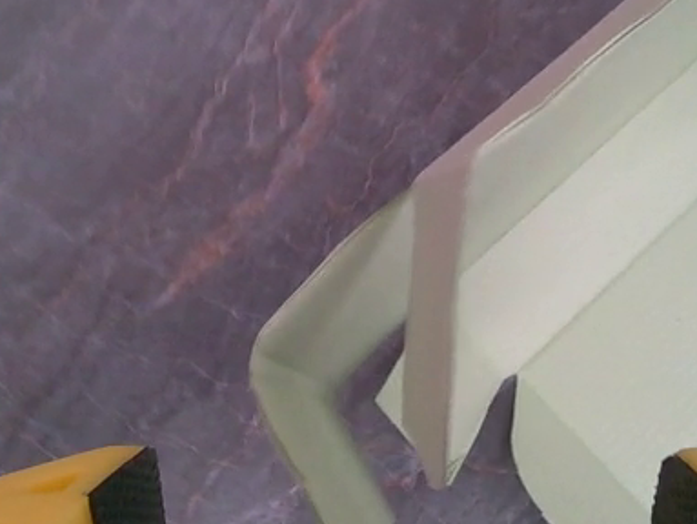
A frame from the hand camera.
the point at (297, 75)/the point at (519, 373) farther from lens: point at (297, 75)
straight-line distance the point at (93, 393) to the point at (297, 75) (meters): 0.135
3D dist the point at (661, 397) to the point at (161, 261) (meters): 0.176
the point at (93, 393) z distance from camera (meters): 0.249
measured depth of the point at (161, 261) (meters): 0.259
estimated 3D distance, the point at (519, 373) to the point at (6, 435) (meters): 0.171
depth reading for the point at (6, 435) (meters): 0.248
